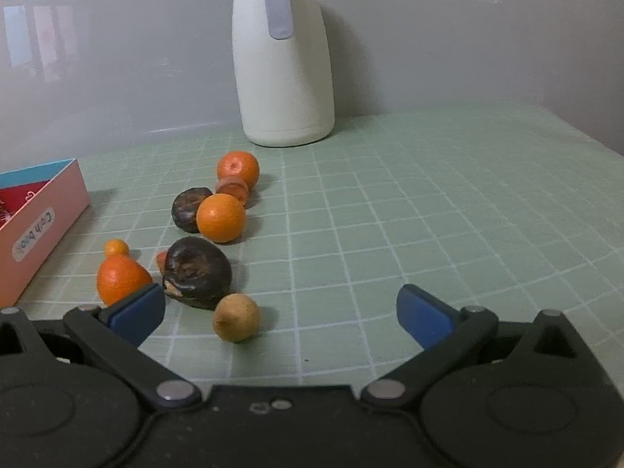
Is the dark brown fruit at column 197, row 273 more or less of a hazard to an arm working on the right side of the view than to one on the left?
Less.
Does the dark brown fruit at column 197, row 273 come before or after the image centre in a right-to-left scan?
After.
